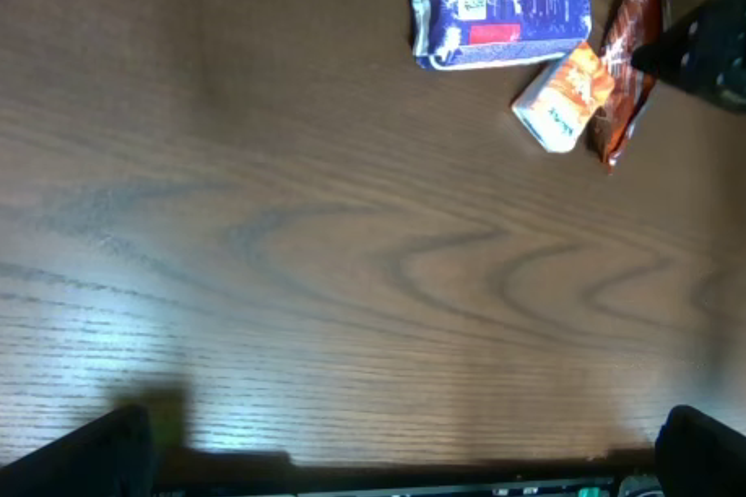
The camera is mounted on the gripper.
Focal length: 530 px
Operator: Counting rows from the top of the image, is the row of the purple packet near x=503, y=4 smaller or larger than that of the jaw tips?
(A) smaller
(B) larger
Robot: A
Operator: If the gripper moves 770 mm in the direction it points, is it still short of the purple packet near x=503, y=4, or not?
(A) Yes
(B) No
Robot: B
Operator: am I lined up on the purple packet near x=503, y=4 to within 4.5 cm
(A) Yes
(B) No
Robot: B
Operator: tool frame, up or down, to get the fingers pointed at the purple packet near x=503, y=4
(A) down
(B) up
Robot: B
